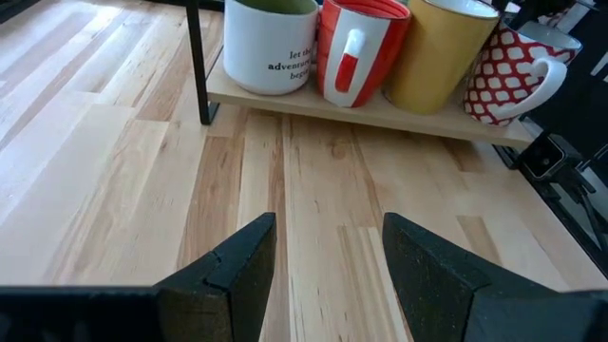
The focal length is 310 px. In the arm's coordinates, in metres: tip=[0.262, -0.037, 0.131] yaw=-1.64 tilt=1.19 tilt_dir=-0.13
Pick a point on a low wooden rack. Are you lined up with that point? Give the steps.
Low wooden rack: at (447, 121)
Spot straight below the gripper: below the image
Offset right in the image ≈ 0.180 m
Offset up in the image ≈ 0.254 m
Image right, in the arm's axes = (cos(yaw), sin(yaw)) = (cos(-1.64), sin(-1.64)) = (-0.069, -0.998)
Image up, in the arm's axes = (-sin(yaw), cos(yaw)) = (0.998, -0.069)
Move = offset right * image right + offset up * image up = 0.180 * (-0.069, -0.998) + 0.254 * (0.998, -0.069) = (0.241, -0.197) m
Target = tip + move = (0.262, -0.037) + (0.241, -0.197) = (0.503, -0.234) m
Length of the move = sqrt(0.241^2 + (-0.197)^2) = 0.311 m
Lined up (within 0.02 m)? 0.311 >= 0.02, so no
